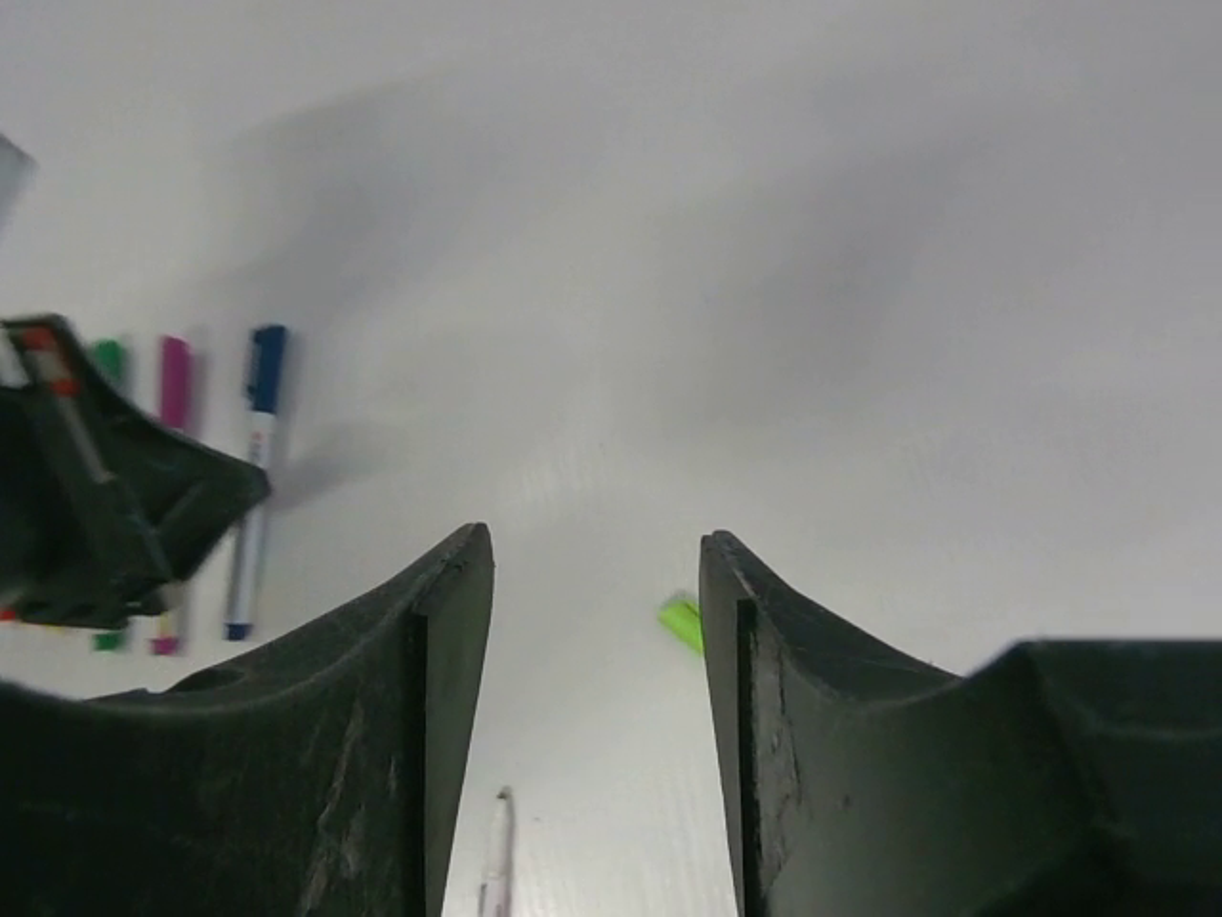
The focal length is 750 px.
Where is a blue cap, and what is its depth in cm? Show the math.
Pixel: (270, 339)
Opposite edges: (259, 412), (270, 324)
Size in the image = sqrt((270 - 259)^2 + (412 - 324)^2) = 89 px
True size: about 4.0 cm
Depth = focal length * true size / size in the image = 750 * 4.0 / 89 = 33.7 cm
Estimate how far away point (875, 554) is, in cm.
31.2
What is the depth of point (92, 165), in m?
0.371
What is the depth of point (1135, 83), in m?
0.338
